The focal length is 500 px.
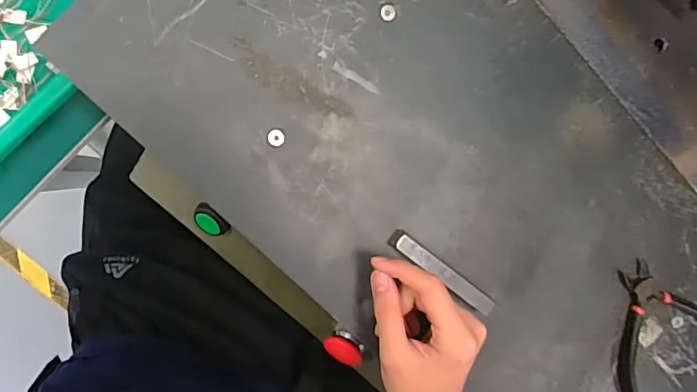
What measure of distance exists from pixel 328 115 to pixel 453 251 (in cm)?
15.1

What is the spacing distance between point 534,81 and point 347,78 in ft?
0.529

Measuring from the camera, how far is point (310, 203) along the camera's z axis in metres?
0.395

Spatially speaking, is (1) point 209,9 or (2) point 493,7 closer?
(1) point 209,9

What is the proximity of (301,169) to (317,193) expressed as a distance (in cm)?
2.3

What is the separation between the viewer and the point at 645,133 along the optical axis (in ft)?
1.525

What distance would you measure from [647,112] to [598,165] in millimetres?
65

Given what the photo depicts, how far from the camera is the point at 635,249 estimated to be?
1.538 ft

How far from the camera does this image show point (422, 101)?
41.2 cm

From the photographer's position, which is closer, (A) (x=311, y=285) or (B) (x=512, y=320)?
(A) (x=311, y=285)

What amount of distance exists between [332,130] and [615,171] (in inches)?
10.05

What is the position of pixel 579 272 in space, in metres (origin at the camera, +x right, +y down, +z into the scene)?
(0.201, 0.067, 0.454)

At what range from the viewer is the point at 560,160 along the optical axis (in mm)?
443

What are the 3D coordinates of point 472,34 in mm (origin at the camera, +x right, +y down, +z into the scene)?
(99, -131, 417)

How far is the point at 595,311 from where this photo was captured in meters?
0.466

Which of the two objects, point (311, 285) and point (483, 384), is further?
point (483, 384)

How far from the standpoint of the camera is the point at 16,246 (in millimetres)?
1117

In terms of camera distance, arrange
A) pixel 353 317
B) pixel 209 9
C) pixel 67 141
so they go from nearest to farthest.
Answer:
1. pixel 209 9
2. pixel 353 317
3. pixel 67 141

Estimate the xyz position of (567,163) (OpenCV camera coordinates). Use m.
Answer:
(0.186, -0.027, 0.445)

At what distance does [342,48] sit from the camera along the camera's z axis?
15.35 inches

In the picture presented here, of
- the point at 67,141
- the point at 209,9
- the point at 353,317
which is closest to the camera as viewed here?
the point at 209,9

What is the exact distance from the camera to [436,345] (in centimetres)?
34.8

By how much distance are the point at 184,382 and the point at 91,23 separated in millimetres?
314
